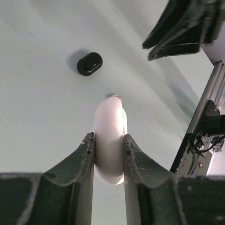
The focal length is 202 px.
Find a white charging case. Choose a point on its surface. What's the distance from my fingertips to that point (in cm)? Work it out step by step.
Where the fingertips would meet: pixel (110, 138), depth ~ 14.9 cm
White charging case: pixel (109, 113), depth ~ 14.5 cm
Ahead = object depth - fingertip depth = 14.5 - 14.9 = -0.4 cm
Right of the fingertips ~ -0.1 cm
Down from the fingertips ~ -1.9 cm
Distance = sqrt(ahead**2 + right**2 + down**2) = sqrt((-0.4)**2 + (-0.1)**2 + (-1.9)**2) = 1.9 cm
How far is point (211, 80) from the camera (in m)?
0.747
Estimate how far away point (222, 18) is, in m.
0.269
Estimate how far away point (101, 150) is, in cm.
13.4
